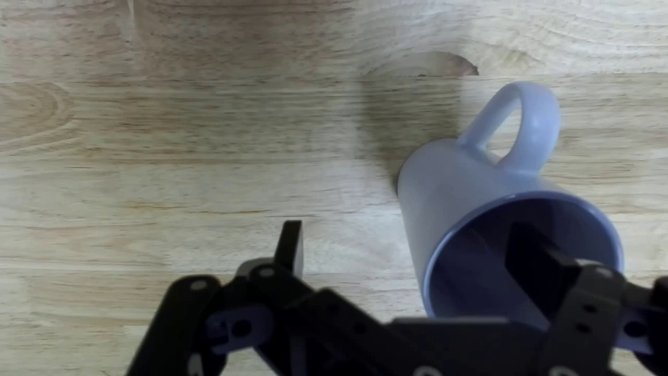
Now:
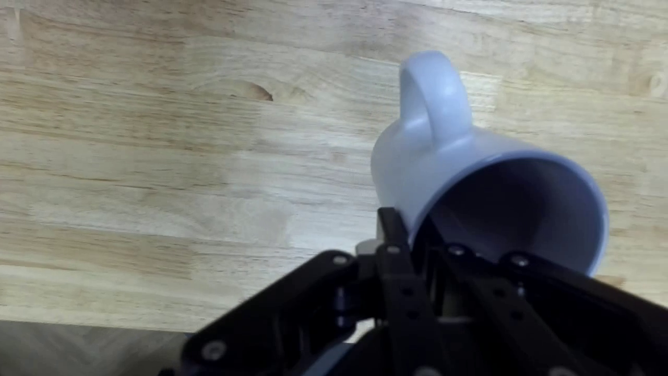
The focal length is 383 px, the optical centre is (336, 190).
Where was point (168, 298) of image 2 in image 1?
hidden
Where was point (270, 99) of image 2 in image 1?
[475, 73]
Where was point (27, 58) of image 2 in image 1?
[148, 64]
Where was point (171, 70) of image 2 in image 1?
[336, 52]
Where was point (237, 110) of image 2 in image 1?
[426, 95]
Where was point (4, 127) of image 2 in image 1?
[127, 160]
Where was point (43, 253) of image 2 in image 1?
hidden
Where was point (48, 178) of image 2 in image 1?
[184, 217]
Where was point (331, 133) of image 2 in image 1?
[561, 110]
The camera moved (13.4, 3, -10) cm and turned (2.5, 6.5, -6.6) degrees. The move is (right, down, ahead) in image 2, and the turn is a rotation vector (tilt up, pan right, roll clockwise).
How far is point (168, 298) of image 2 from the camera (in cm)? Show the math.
In image 1: hidden, so can't triangulate
Estimated depth: about 43.2 cm
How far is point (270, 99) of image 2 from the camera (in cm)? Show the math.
In image 1: (475, 73)
Lens distortion: small
Without the rotation = (475, 73) rotated by (-2.5, -6.5, 6.6) degrees = (437, 108)
Parallax in x = 437 - 270 = 167 px
Pixels from centre = 437 - 336 = 101 px
Depth = (focal length * move right - pixels from centre * move ahead) / parallax = (383 * 13.4 - 101 * (-10)) / 167 = (5132.2 - (-1010)) / 167 = 6142.2 / 167 = 36.8 cm
